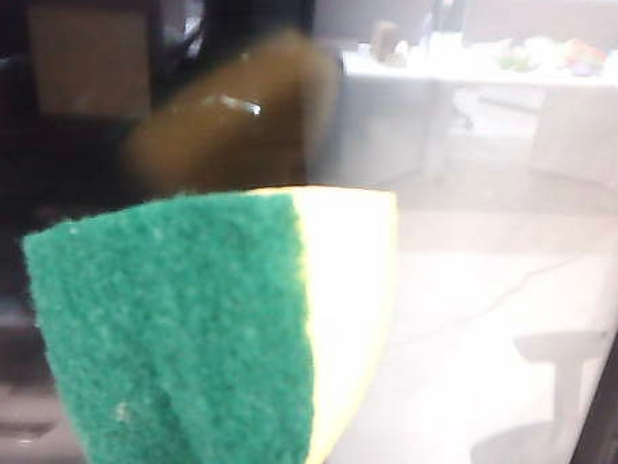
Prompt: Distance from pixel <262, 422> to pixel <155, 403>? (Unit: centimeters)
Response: Somewhere around 1.8 centimeters.

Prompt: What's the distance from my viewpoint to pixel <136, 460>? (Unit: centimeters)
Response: Depth: 9.2 centimeters.

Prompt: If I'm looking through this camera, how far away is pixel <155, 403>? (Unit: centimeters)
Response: I'd say 8.9 centimeters.

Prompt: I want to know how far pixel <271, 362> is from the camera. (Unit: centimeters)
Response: Estimated at 8.0 centimeters.

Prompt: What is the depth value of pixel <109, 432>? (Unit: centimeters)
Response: Approximately 9.0 centimeters.

